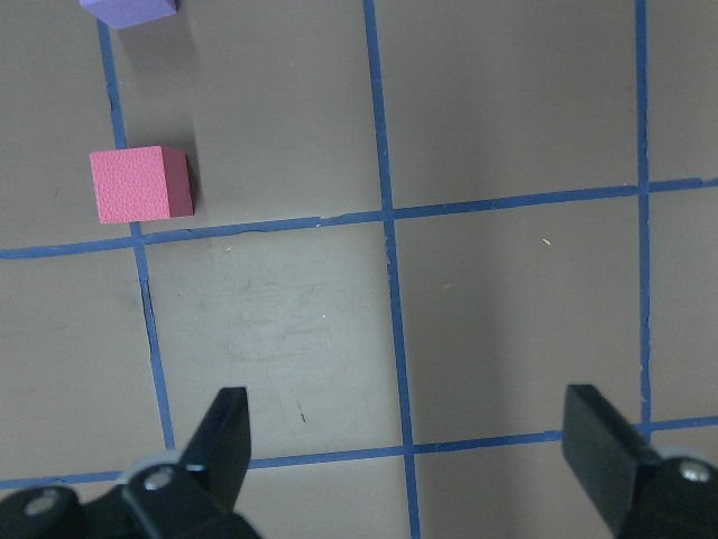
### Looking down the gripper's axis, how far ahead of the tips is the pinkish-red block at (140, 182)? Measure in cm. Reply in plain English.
Around 28.5 cm forward.

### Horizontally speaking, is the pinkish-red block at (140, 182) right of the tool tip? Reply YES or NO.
NO

